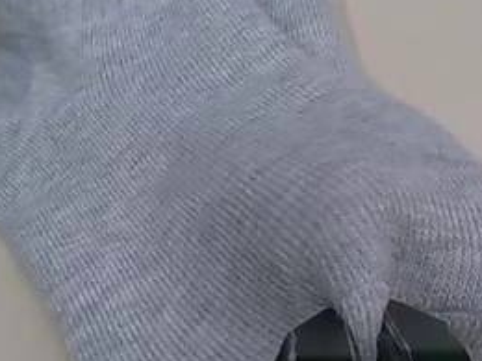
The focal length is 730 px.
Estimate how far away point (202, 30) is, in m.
0.17
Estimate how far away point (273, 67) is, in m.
0.16
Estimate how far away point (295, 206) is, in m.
0.11
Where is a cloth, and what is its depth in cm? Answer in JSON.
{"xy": [175, 143], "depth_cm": 15.2}
